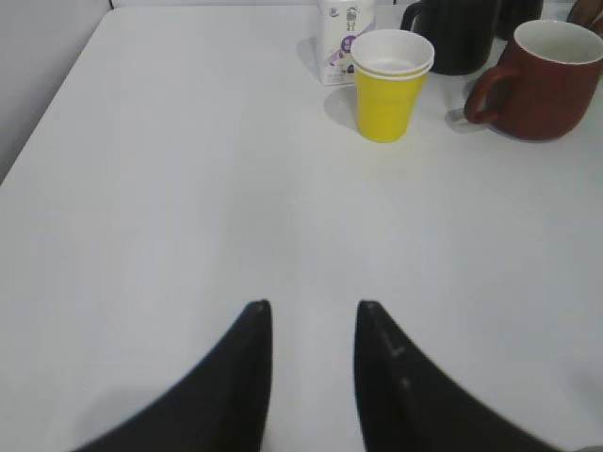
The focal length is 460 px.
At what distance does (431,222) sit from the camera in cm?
37.4

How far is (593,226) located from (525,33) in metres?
0.188

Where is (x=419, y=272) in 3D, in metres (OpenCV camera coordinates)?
(0.087, 0.046, 0.341)

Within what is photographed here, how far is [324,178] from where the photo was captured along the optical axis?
1.348ft

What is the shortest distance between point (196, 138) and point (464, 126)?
263 mm

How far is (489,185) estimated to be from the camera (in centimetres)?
40.3

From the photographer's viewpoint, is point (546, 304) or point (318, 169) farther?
point (318, 169)

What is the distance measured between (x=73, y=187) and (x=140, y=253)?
0.341ft

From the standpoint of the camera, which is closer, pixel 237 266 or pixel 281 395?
pixel 281 395

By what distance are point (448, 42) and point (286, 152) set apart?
0.719ft

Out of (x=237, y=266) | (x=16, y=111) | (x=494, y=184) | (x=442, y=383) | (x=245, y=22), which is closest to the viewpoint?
(x=442, y=383)

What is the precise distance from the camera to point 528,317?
0.316m

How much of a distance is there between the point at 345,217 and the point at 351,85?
0.195m

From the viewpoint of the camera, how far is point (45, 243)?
0.364 meters

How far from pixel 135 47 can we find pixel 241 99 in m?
0.175

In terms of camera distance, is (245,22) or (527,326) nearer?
(527,326)

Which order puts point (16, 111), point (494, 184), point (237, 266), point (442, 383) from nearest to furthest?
point (442, 383) → point (237, 266) → point (494, 184) → point (16, 111)

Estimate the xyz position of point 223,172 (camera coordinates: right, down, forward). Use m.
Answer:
(-0.070, -0.034, 0.417)

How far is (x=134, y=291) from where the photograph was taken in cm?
33.3

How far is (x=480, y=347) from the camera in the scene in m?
0.302

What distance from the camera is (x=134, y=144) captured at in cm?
44.4

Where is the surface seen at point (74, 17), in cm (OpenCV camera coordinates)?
(-27.3, -23.3, 56.4)

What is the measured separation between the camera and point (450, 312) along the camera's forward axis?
0.319 m
